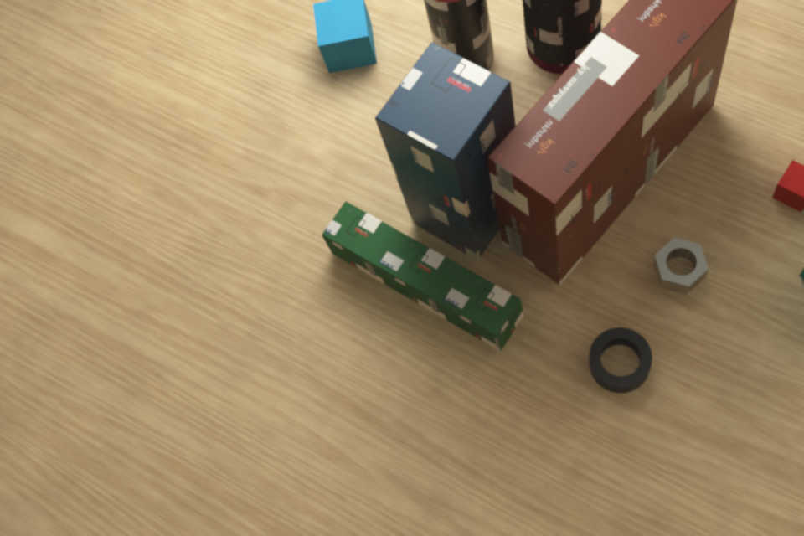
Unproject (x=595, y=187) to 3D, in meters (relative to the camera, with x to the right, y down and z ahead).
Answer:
(0.146, -0.061, 0.810)

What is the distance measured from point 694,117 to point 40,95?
0.631m

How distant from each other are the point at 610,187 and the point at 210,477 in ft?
1.337

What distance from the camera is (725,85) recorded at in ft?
3.129

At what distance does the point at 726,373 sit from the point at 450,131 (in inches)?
12.10

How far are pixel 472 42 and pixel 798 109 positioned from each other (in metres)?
0.291

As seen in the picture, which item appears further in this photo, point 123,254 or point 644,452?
point 123,254

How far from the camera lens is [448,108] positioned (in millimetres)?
769

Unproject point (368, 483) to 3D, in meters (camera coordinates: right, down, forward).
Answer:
(-0.028, 0.176, 0.873)

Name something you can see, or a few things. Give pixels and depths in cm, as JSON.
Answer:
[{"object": "box", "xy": [607, 128], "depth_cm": 77.3}, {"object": "nut", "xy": [687, 253], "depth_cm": 89.0}]

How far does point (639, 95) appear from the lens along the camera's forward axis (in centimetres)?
77.9

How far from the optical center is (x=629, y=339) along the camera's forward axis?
864 millimetres

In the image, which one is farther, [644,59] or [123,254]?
[123,254]

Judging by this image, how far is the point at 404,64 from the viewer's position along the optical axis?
3.325ft

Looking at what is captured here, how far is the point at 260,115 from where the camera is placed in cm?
101.8

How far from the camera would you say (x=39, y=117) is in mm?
1057

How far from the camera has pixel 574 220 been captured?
823 mm
